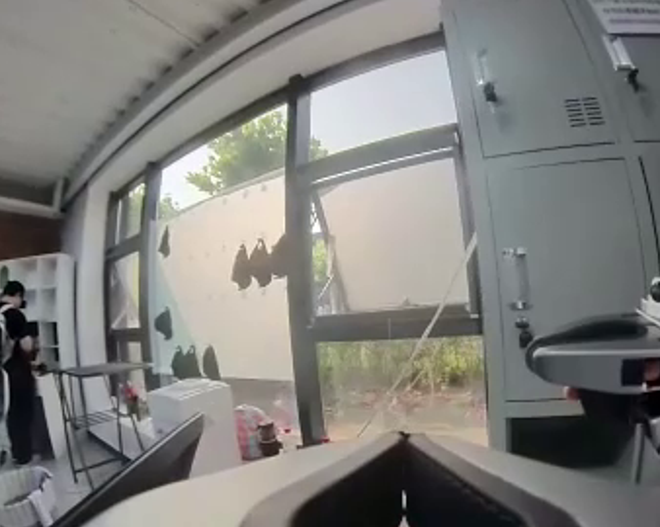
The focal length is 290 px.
Input: Please compare pixel x=235, y=47 and pixel x=352, y=465 and say which is nearer to the camera.
Output: pixel x=352, y=465
Input: What distance is there between pixel x=143, y=319 and pixel x=479, y=350 (feet)? Roughly is fine. Just the number.
Output: 8
Input: Checking: how far is pixel x=235, y=47 from pixel x=323, y=408 (feet)? Roughly is fine. Just the number.
Output: 7
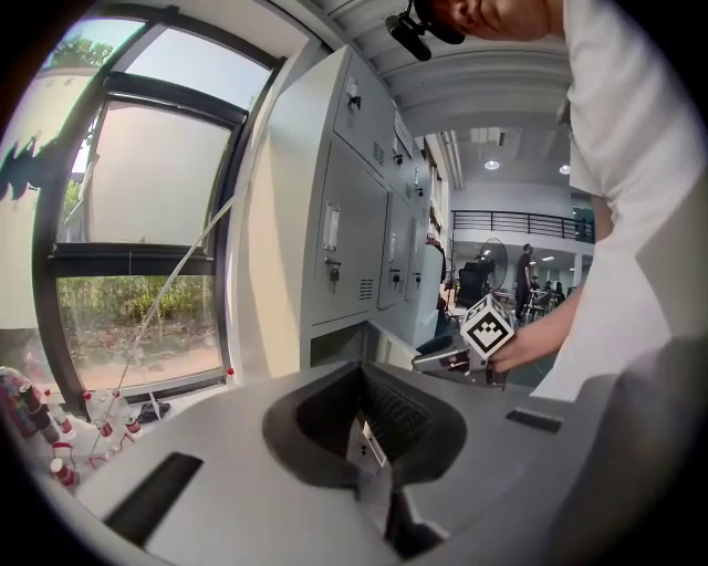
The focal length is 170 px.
Input: Please compare pixel x=430, y=367 and pixel x=264, y=144 and say which is nearer to the camera.
Output: pixel x=430, y=367
Input: What distance is there between pixel x=430, y=367 and pixel x=356, y=252 (feet)? Roughly is fine. Just the number.
Output: 1
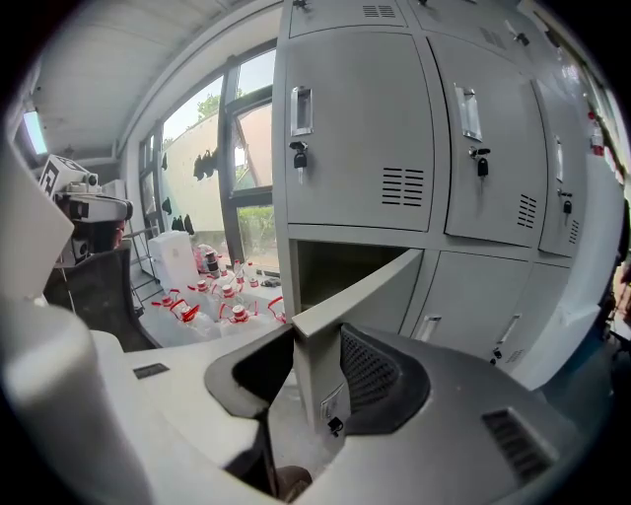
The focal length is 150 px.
Input: Please compare pixel x=327, y=342 and pixel x=382, y=199 and say which is nearer to the camera.
Output: pixel x=327, y=342
Input: What distance is there between pixel x=207, y=239 and pixel x=438, y=287 (feet)? Roughly is fine. Just the number.
Output: 6
